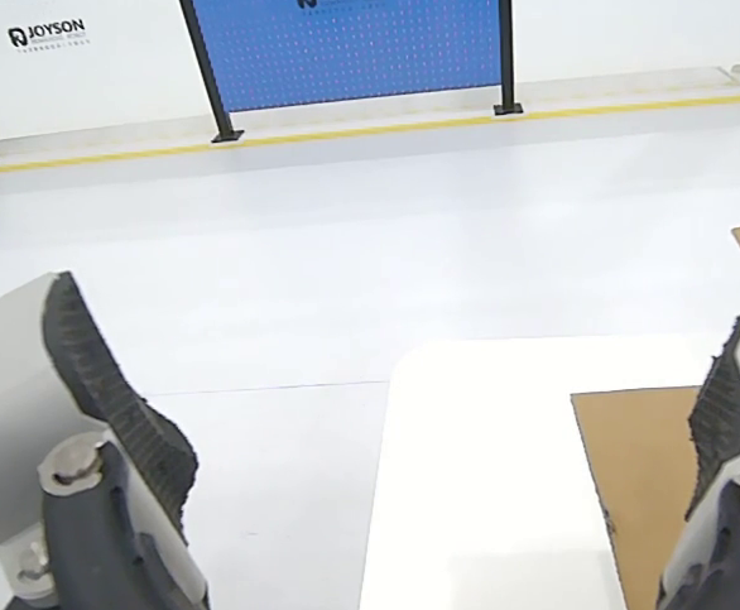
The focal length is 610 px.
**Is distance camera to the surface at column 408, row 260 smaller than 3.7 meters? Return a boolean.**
true

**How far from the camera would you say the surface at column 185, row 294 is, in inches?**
78.8 inches

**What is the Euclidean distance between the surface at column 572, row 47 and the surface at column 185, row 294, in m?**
2.036 meters

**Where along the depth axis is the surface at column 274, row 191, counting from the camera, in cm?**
254.5 centimeters

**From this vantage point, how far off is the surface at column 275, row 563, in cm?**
118.8 centimeters

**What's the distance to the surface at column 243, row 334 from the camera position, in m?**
1.792 meters

